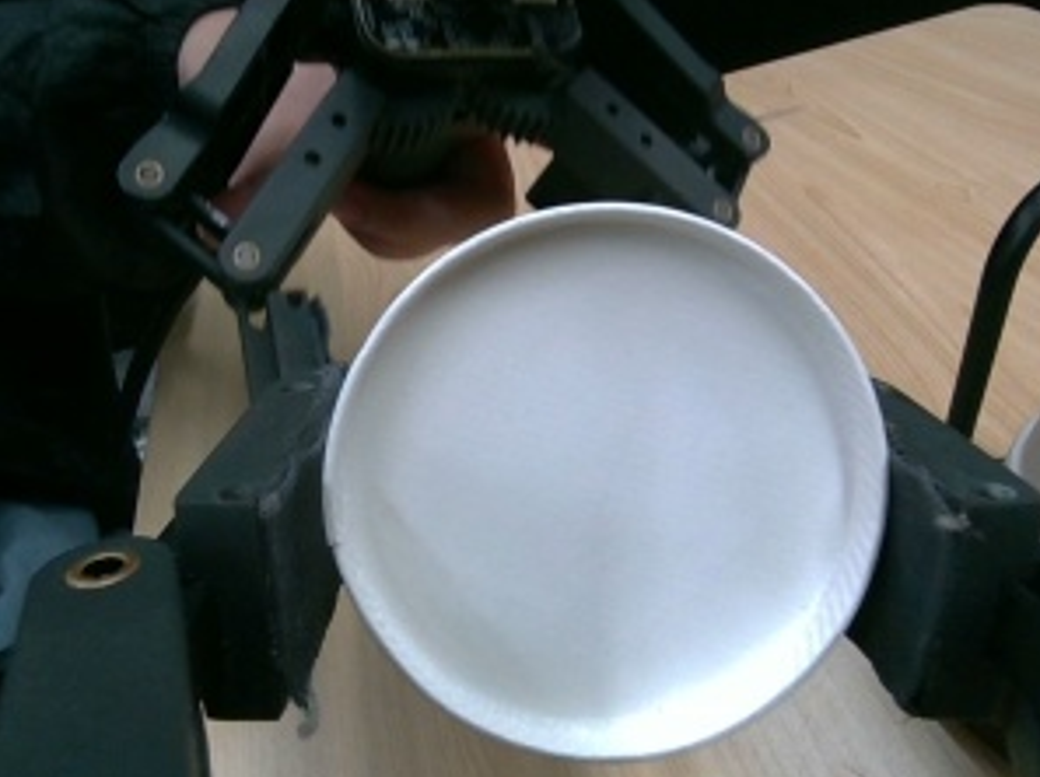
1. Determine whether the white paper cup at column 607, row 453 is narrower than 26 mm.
No
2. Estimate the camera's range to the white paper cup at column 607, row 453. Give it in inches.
Around 3.2 in
